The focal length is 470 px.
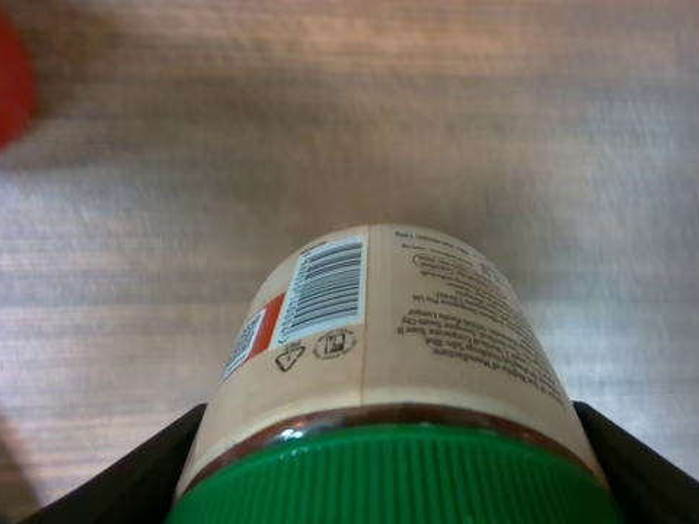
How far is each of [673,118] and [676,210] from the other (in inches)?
1.40

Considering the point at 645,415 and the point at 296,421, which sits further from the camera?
the point at 645,415

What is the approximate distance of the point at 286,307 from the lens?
3.49 inches

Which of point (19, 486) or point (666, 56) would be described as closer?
point (666, 56)

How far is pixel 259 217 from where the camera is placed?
0.555 ft

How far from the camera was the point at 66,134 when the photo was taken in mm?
159

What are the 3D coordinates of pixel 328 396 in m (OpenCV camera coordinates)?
(-0.003, 0.018, 0.063)

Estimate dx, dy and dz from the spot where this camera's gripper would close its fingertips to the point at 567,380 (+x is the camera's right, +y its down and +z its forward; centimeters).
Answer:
(8.6, 1.8, 10.1)

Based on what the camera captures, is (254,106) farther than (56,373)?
No

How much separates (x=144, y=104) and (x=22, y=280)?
0.251 ft

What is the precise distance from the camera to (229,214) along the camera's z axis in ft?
0.553

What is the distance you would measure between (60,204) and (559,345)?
0.193 m

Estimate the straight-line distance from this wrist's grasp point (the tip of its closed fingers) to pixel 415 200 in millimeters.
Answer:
94

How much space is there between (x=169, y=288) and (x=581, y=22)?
17.0cm

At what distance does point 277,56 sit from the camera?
5.99 inches

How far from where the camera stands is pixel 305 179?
0.165m

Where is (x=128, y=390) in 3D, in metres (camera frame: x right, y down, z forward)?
(-0.084, 0.050, 0.190)

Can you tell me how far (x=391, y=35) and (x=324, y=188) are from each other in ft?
0.178

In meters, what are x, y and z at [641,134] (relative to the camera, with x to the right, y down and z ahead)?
(0.107, -0.047, 0.162)

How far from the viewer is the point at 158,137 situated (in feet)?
0.523

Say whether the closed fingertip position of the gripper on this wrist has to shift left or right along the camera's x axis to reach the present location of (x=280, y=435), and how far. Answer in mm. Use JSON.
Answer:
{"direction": "left", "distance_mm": 17}

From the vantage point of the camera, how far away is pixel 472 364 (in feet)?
0.219

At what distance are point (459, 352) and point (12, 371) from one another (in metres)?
0.185

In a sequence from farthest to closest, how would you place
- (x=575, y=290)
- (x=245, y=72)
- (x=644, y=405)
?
(x=644, y=405) → (x=575, y=290) → (x=245, y=72)

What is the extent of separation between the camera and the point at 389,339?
0.069m

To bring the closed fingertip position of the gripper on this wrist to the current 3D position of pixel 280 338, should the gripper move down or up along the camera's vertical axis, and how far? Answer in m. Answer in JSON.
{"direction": "up", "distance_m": 0.021}

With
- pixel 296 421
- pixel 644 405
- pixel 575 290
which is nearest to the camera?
pixel 296 421
